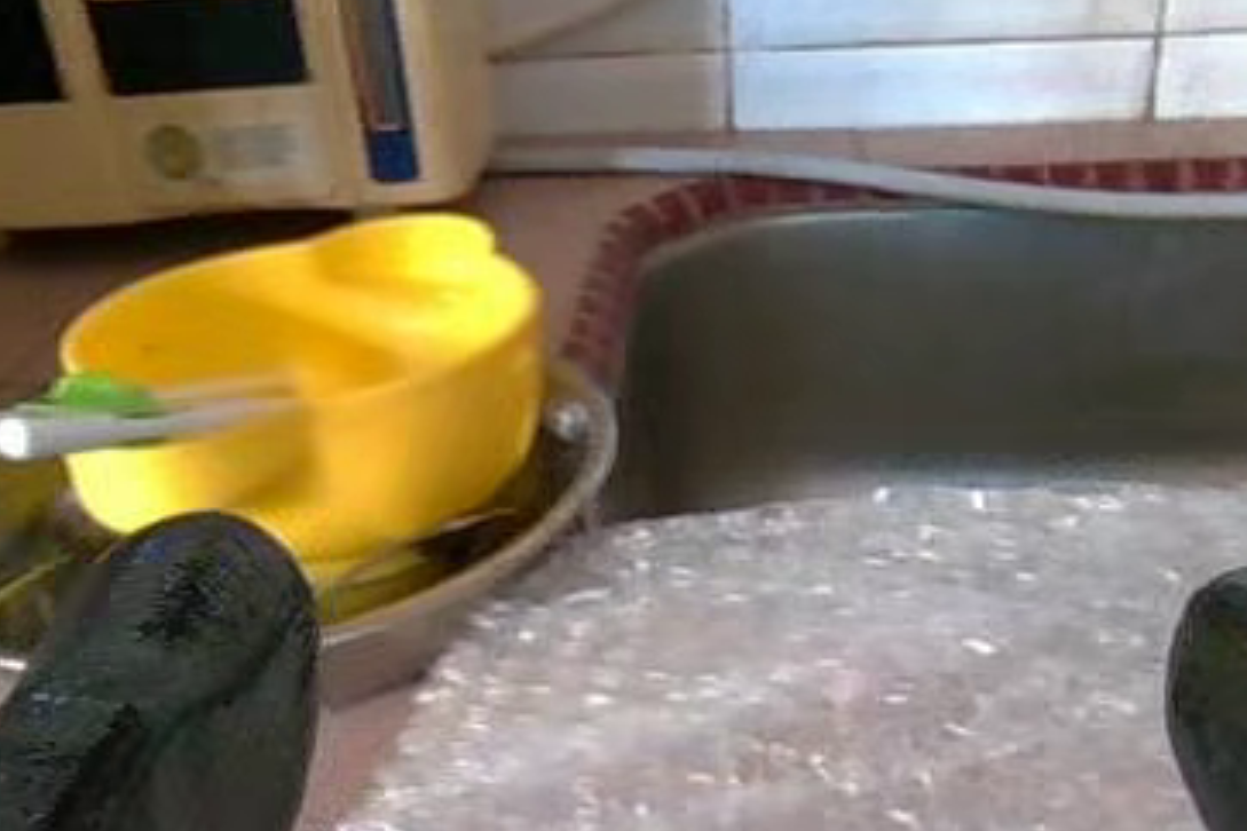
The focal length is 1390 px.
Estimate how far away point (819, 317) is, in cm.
59.1
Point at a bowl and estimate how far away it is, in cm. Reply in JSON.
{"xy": [396, 324], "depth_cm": 37.6}
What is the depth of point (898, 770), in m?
0.22
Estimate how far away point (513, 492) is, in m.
0.33
